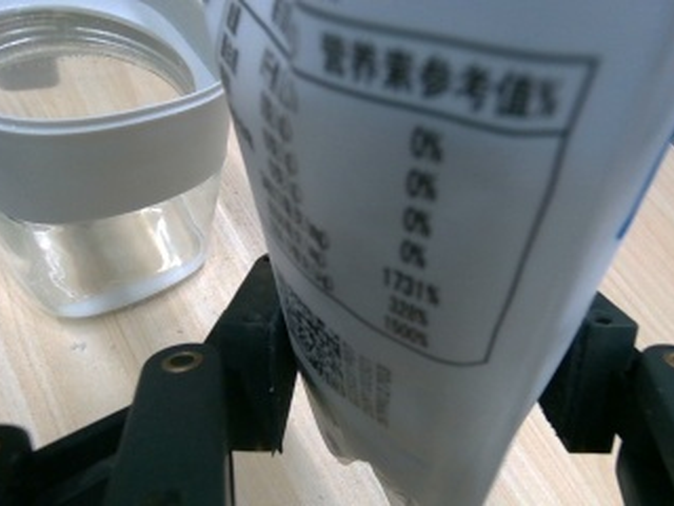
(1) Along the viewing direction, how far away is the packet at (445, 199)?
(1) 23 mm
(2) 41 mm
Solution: 2
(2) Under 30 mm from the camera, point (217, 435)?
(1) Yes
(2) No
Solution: 2
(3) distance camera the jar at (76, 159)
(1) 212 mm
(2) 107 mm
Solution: 2
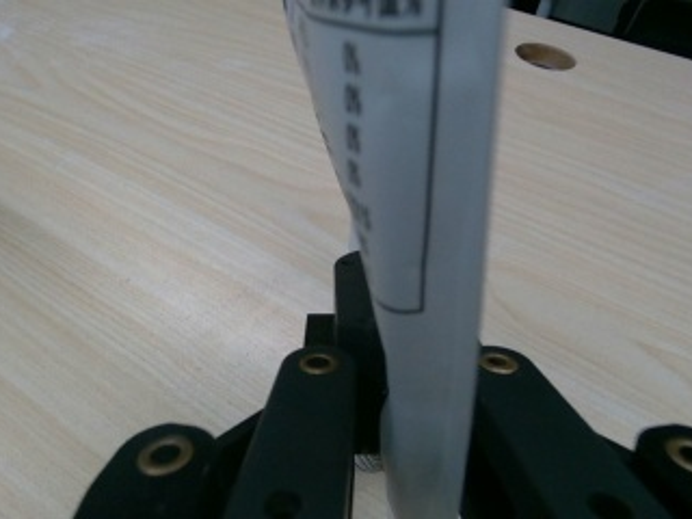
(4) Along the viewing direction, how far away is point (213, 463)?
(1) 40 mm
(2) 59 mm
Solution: 2
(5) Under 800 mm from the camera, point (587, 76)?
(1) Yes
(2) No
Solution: 1
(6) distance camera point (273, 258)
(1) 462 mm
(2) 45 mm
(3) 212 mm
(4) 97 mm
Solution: 3
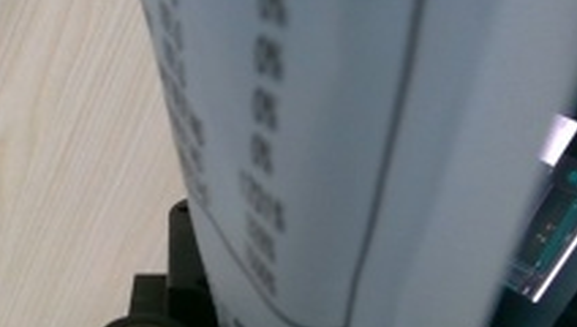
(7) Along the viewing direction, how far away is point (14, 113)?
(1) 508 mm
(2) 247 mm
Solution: 2
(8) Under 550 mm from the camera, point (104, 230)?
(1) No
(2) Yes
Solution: 2
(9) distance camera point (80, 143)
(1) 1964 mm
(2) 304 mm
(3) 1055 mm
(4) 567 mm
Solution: 2
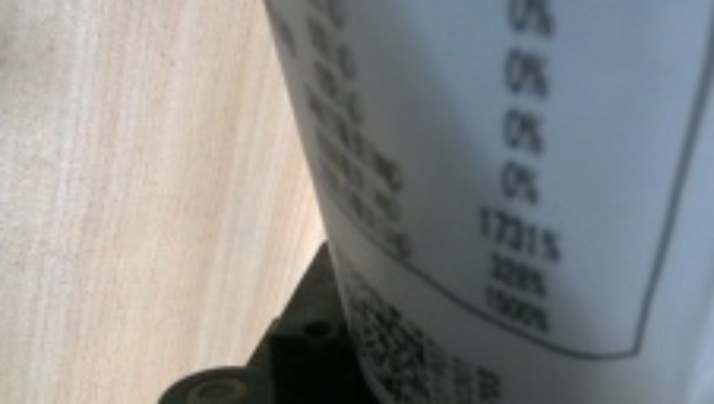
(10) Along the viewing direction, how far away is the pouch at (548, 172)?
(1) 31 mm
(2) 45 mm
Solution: 2
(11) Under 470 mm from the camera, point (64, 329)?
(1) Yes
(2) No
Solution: 1
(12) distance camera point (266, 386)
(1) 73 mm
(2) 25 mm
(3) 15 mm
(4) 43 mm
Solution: 1
